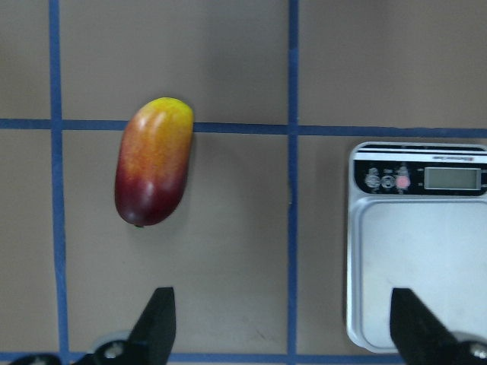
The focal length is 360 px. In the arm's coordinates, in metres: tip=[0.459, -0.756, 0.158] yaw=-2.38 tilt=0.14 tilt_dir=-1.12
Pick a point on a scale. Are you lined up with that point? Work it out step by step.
Scale: pixel (418, 197)
Spot straight below the gripper: (256, 203)
Error right in the image ≈ 0.166 m
Error up in the image ≈ 0.006 m
Image right, in the arm's axes = (cos(yaw), sin(yaw)) = (cos(-2.38), sin(-2.38)) = (-0.724, -0.690)
Image up, in the arm's axes = (-sin(yaw), cos(yaw)) = (0.690, -0.724)
Move = error right × image right + error up × image up = 0.166 × (-0.724, -0.690) + 0.006 × (0.690, -0.724) = (-0.116, -0.119) m
Goal = tip + move = (0.459, -0.756) + (-0.116, -0.119) = (0.343, -0.875) m
Length of the move = √((-0.116)² + (-0.119)²) = 0.166 m
Lined up (within 0.02 m)? 0.166 ≥ 0.02, so no
